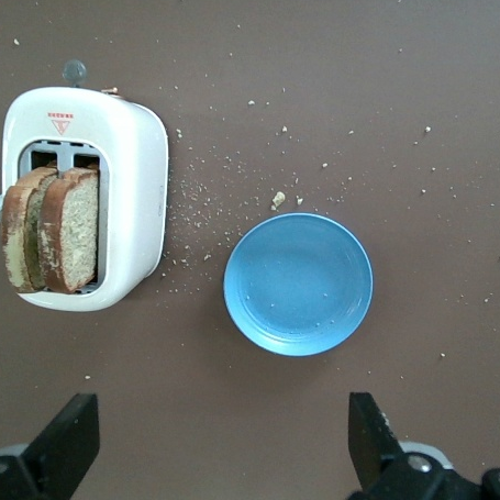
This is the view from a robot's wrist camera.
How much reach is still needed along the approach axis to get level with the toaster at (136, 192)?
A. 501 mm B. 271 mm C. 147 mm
B

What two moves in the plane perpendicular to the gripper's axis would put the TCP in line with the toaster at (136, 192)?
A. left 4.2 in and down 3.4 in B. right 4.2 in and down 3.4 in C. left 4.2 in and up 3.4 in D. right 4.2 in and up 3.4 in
C

